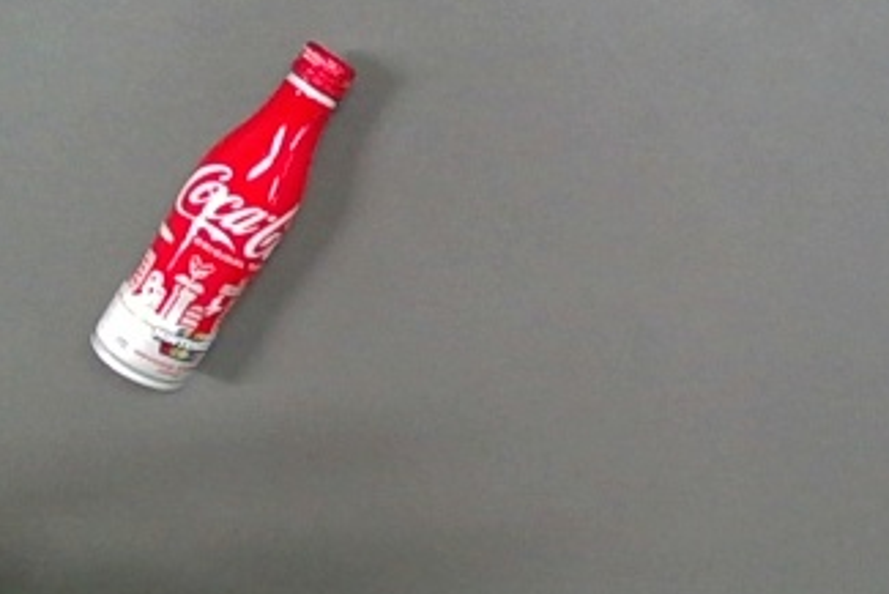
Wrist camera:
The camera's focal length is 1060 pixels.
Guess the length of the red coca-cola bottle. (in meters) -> 0.194 metres.
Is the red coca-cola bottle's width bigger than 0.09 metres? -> No.
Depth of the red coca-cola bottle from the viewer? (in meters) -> 0.509 metres.
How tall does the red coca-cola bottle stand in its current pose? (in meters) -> 0.048 metres.
